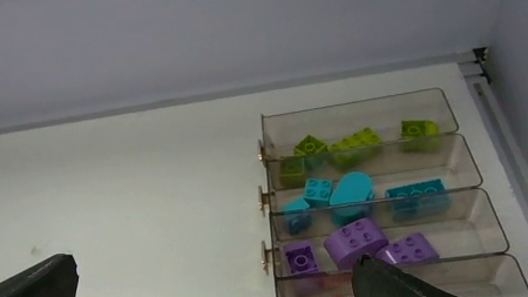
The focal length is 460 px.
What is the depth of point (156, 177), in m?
0.675
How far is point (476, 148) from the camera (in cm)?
57.4
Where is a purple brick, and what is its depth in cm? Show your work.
Pixel: (360, 237)
Edge pixels: (331, 256), (378, 228)
Size in pixels = √((378 - 331)² + (256 - 228)²) = 55 px
Physical size ≈ 5.8 cm
Depth = focal length × physical size / size in pixels = 460 × 5.8 / 55 = 48.5 cm
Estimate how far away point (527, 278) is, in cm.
46.8
